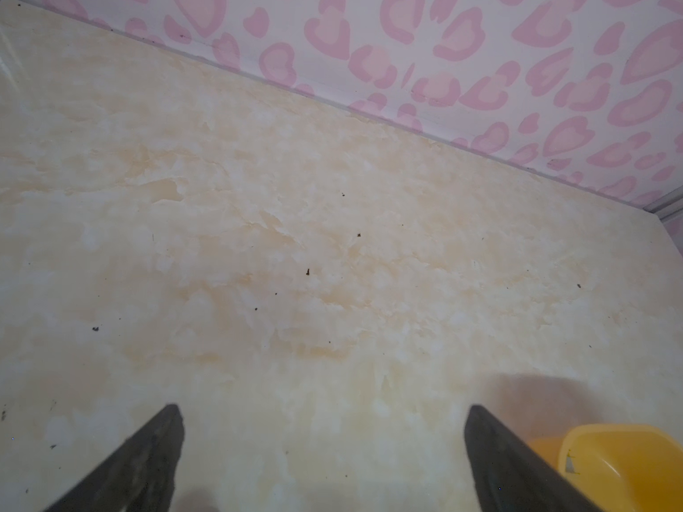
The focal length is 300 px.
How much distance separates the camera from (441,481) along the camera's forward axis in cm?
26.3

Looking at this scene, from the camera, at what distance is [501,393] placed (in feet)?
1.062

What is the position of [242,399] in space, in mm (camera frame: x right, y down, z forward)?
(-81, 108, 237)

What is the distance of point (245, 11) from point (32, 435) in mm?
474

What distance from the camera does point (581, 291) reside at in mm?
445

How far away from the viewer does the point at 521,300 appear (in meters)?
0.397

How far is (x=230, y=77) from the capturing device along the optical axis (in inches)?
16.23

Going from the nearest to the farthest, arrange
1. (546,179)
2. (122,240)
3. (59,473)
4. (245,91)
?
(59,473) → (122,240) → (245,91) → (546,179)

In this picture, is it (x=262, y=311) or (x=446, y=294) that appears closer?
(x=262, y=311)

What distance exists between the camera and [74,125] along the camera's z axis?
0.297 metres

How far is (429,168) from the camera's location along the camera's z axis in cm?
46.3

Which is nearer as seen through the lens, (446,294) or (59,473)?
(59,473)

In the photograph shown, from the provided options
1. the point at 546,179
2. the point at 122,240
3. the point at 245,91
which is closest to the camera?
the point at 122,240

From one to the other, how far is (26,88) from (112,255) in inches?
8.82

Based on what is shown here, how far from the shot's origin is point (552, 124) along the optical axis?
0.519 meters

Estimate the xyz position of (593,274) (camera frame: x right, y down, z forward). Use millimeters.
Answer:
(373, 25, 473)

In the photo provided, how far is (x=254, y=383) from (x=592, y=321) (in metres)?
0.442

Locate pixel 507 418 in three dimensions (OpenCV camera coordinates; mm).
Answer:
(164, 152, 312)

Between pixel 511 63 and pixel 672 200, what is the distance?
466 mm

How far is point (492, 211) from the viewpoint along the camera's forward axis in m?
0.464

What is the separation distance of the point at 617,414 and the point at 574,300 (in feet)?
0.426

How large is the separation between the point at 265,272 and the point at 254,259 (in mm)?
18

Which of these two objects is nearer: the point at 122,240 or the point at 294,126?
the point at 122,240
